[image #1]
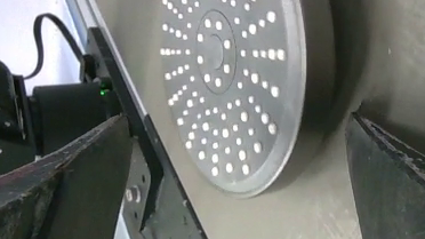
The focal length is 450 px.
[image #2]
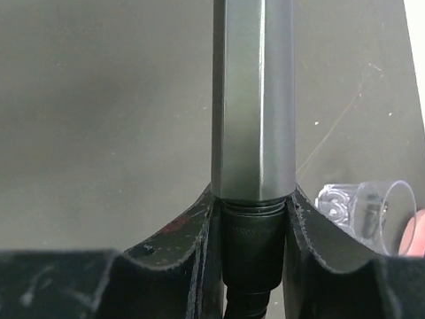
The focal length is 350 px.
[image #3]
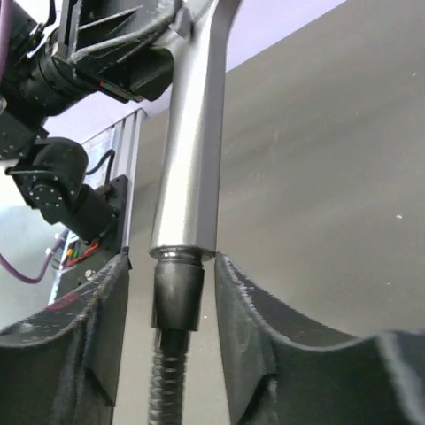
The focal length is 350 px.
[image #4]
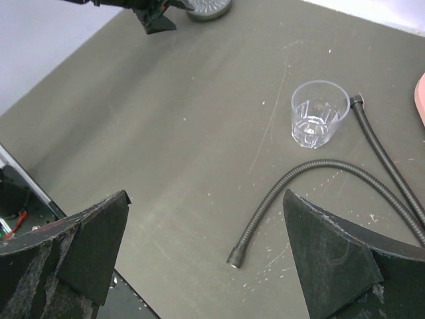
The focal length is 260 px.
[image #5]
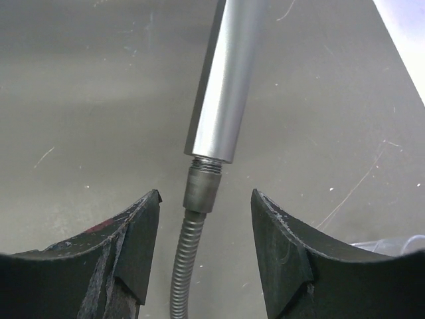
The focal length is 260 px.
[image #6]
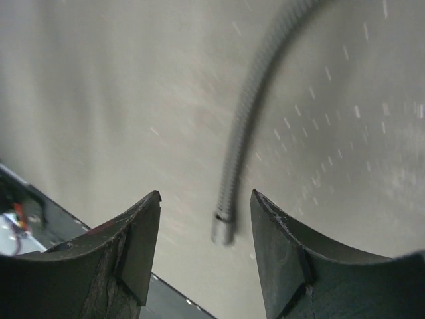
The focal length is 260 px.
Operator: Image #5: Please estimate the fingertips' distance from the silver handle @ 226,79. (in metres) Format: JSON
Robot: {"result_m": 0.073}
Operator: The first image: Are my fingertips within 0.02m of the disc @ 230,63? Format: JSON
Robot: {"result": false}
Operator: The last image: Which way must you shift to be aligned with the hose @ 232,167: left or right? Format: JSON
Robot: {"result": "right"}
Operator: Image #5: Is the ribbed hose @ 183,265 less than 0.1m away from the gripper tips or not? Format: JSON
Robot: {"result": true}
